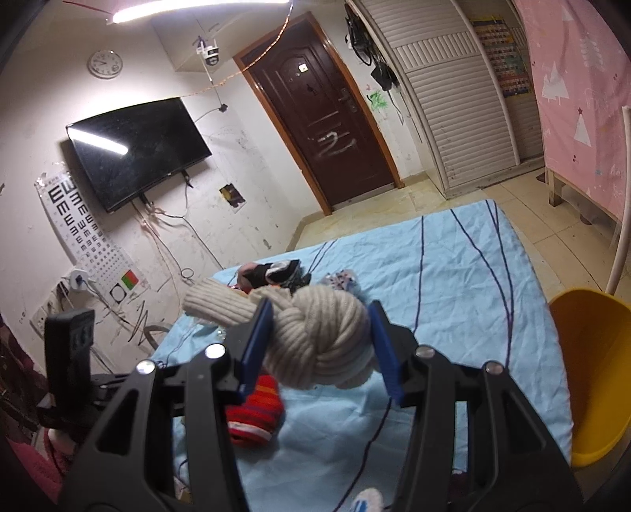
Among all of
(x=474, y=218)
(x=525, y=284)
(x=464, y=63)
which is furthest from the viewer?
(x=464, y=63)

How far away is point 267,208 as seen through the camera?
220.4 centimetres

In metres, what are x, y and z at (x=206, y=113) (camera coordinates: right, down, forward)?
(-0.978, -1.168, 1.696)

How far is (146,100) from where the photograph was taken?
1.091 m

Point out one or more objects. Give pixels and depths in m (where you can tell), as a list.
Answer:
- yellow bin (592, 378)
- knotted cream sock (316, 335): 0.099 m

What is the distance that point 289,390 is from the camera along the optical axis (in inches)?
7.62

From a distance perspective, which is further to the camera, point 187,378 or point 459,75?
point 459,75

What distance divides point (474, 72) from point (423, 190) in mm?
1205

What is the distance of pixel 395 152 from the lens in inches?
85.91

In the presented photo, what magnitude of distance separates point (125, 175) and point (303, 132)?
5.871 feet

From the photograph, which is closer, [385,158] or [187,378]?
[187,378]

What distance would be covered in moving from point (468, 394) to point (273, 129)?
256.6 cm

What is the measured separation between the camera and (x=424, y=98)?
4.411 feet

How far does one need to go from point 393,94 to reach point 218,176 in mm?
1556

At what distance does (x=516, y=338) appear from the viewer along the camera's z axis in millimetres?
127

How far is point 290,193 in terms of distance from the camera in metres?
2.612

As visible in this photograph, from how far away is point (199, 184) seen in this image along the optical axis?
1477 mm

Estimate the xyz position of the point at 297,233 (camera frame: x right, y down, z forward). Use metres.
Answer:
(-0.238, -0.159, 2.557)
